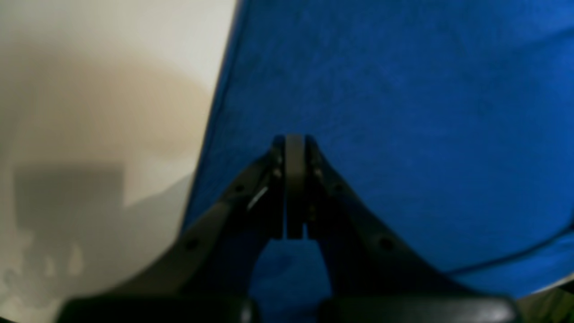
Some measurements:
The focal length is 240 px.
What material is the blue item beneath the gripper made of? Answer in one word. Fabric
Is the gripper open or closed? The gripper looks closed, or nearly so, with its dark fingers close together.
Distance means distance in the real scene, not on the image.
Next, the distance between pixel <361, 30> and pixel <241, 42>. 2.9 in.
how far between the spot at <403, 112> and pixel <45, 146> 8.1 in.
Report the depth difference of pixel <480, 154> with respect to pixel <45, 146>. 2.9 in.
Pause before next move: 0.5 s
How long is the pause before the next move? The pause before the next move is 0.5 s.
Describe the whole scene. A dark gripper reaches in from the bottom of the view over a large piece of blue fabric. The fabric lies on a pale, cream-coloured surface, which shows on the left with soft shadows across it. A thin dark line, like a cable, runs across the blue at the lower right.
